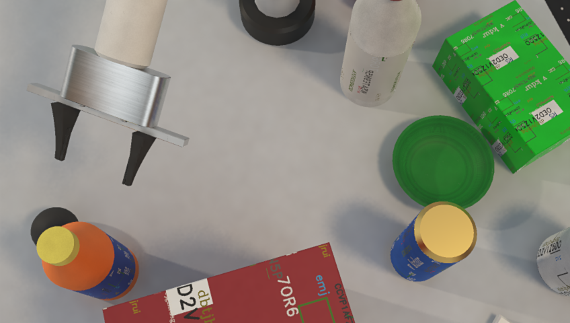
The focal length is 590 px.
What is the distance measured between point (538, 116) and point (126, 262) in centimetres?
43.8

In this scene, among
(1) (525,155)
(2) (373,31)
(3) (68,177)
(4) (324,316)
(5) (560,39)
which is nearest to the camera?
(4) (324,316)

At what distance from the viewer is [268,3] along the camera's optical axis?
65.3cm

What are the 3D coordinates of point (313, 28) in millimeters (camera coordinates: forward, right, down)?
(712, 34, -159)

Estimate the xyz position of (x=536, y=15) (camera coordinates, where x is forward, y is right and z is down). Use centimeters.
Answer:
(71.6, 30.4, -17.6)

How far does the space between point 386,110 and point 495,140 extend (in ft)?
0.404

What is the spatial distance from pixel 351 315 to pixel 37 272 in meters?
0.376

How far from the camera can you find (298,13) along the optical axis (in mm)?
679

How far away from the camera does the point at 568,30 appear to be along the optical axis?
1.781 m

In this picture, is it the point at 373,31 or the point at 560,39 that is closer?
the point at 373,31

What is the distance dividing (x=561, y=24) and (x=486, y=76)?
1.364 metres

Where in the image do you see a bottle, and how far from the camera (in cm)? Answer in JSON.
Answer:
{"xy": [87, 261], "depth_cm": 50.0}

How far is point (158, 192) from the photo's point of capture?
64.9cm

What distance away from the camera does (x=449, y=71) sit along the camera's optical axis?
26.12 inches

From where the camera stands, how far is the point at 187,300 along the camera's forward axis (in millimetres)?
408

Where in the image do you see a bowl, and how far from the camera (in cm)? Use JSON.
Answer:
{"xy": [443, 161], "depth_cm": 65.4}

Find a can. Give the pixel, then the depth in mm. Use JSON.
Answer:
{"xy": [433, 241], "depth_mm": 495}

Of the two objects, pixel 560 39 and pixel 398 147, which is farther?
pixel 560 39

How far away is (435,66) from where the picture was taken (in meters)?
0.686

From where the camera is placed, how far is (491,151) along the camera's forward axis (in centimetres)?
63.4
